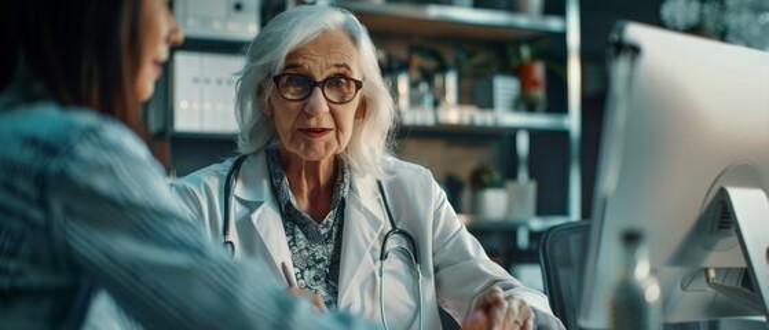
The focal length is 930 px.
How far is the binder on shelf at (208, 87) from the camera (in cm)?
352.3
